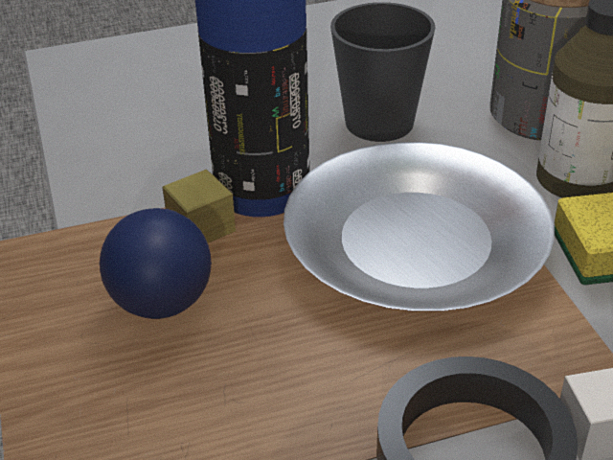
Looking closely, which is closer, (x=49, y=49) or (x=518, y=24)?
(x=518, y=24)

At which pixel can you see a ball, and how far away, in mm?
(155,263), 542 mm

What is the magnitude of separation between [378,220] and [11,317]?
24.6 centimetres

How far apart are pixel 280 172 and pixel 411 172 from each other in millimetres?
100

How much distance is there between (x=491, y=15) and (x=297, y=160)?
1.112 feet

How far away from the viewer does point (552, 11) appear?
659 mm

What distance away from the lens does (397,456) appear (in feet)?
1.551

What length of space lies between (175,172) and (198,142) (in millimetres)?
42

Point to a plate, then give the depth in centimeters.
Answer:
(419, 226), 64.3 centimeters

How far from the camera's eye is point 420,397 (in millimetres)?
511

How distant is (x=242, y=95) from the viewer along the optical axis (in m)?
0.600

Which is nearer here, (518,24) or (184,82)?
(518,24)

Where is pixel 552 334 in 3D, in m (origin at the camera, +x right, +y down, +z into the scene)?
(0.147, 0.063, 0.568)

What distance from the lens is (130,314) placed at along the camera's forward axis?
0.589 m

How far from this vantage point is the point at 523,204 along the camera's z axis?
0.640m

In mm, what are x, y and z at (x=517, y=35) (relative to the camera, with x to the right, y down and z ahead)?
(151, -139, 683)

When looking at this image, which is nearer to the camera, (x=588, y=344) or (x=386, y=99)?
(x=588, y=344)

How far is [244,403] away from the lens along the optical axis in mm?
532

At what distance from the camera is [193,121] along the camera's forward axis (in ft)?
2.493
